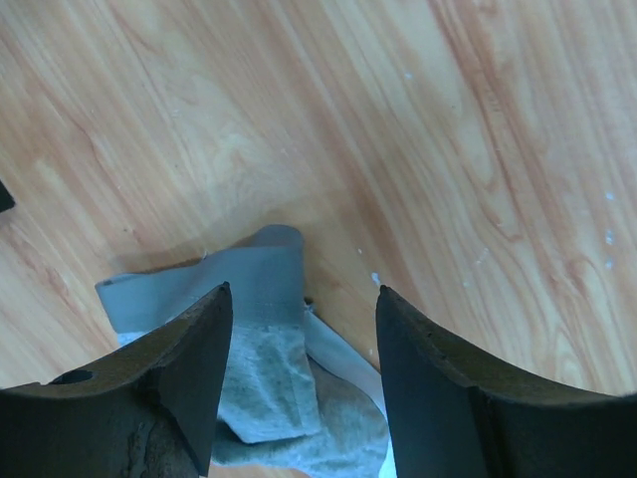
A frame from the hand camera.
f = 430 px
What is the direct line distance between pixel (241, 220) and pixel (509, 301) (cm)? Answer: 13.0 centimetres
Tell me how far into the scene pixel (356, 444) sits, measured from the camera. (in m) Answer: 0.209 metres
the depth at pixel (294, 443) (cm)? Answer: 18.5 centimetres
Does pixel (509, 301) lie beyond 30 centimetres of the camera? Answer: No
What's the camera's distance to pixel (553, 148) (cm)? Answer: 15.4 centimetres
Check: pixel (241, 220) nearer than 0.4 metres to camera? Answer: Yes
